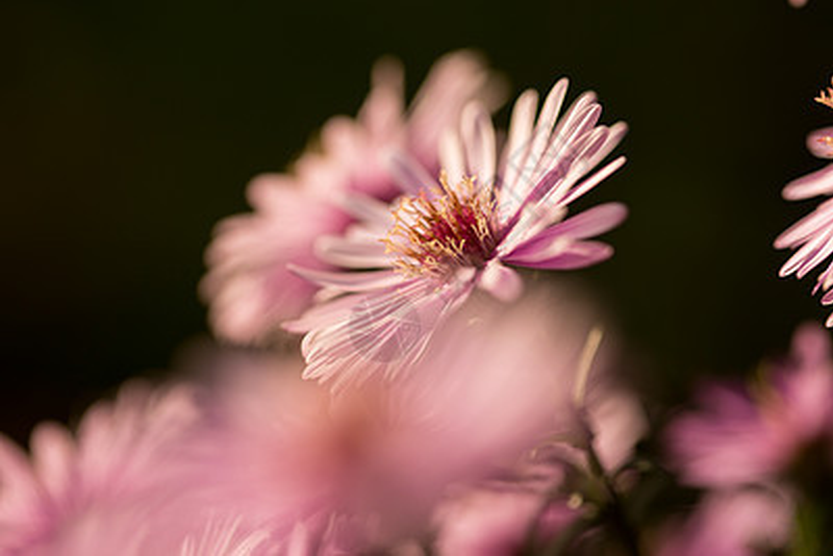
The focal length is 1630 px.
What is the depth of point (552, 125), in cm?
15.5
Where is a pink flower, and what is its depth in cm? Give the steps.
Pixel: (384, 427)
Edges: (192, 502), (575, 357)
Size in pixels = √((575 − 192)² + (502 − 357)²) = 410 px
Actual size ≈ 3.9 cm
Distance = focal length × actual size / size in pixels = 1630 × 3.9 / 410 = 15.5 cm
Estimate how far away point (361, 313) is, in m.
0.154
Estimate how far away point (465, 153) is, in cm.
18.4
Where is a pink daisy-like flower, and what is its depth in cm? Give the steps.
Pixel: (461, 236)
Edges: (303, 348), (623, 123)
Size in pixels = √((623 − 303)² + (348 − 123)²) = 391 px
Actual size ≈ 3.9 cm
Distance = focal length × actual size / size in pixels = 1630 × 3.9 / 391 = 16.3 cm
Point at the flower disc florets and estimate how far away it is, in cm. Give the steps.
Pixel: (444, 230)
Edges: (388, 253), (496, 205)
Size in pixels = √((496 − 388)² + (253 − 205)²) = 118 px
Actual size ≈ 1.3 cm
Distance = focal length × actual size / size in pixels = 1630 × 1.3 / 118 = 18.0 cm
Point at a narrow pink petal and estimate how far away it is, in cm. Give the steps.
Pixel: (571, 230)
Edges: (505, 257), (625, 209)
Size in pixels = √((625 − 505)² + (257 − 209)²) = 129 px
Actual size ≈ 1.2 cm
Distance = focal length × actual size / size in pixels = 1630 × 1.2 / 129 = 15.2 cm
